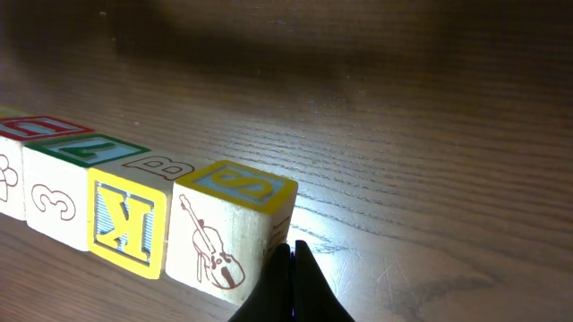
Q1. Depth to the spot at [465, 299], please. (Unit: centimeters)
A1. 17.4 cm.

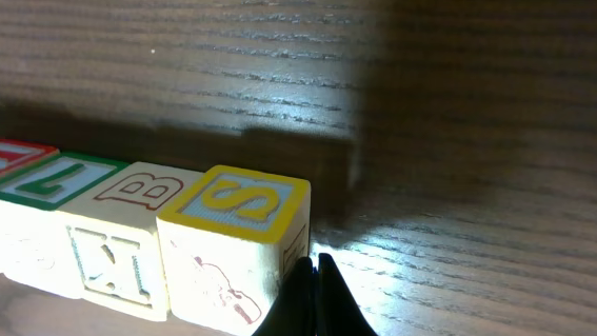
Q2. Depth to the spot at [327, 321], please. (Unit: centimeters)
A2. 6.1 cm.

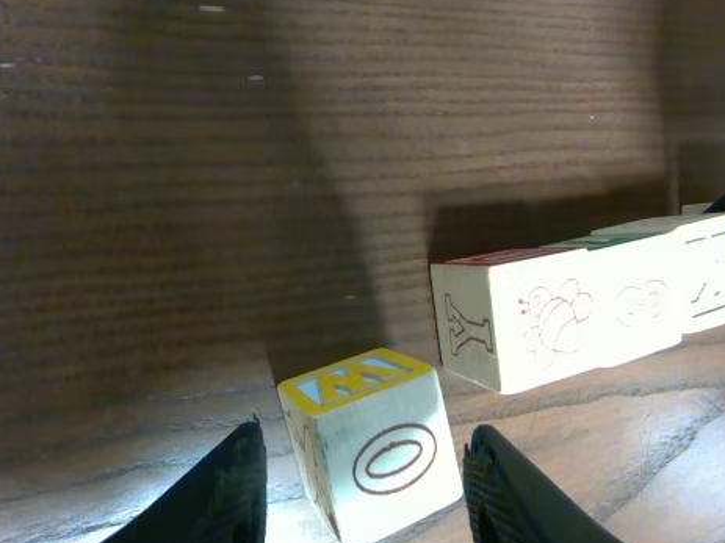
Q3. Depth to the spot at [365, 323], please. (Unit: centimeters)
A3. 13.5 cm.

